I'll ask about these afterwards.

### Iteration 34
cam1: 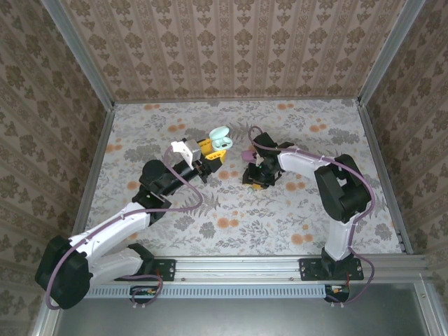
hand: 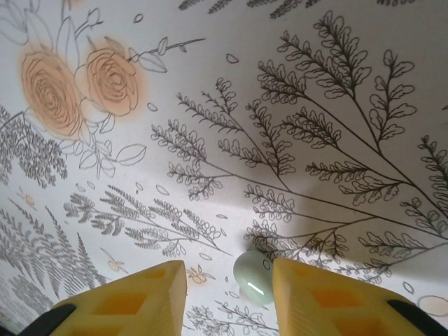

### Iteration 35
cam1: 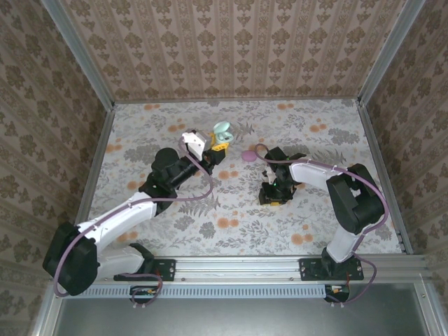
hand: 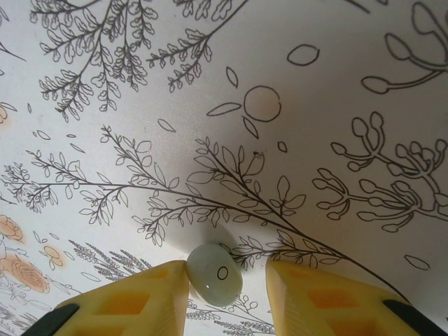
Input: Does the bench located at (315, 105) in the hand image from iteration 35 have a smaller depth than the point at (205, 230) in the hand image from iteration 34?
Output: Yes.
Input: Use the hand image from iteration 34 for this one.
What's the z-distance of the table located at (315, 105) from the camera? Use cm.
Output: 7.8
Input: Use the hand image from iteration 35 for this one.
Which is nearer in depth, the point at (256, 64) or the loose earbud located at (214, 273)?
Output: point at (256, 64)
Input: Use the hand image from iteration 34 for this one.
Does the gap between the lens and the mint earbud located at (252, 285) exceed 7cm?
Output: Yes.
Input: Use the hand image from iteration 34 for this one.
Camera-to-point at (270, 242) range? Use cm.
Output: 10.7
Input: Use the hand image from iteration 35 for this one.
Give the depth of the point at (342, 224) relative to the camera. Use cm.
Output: 7.4
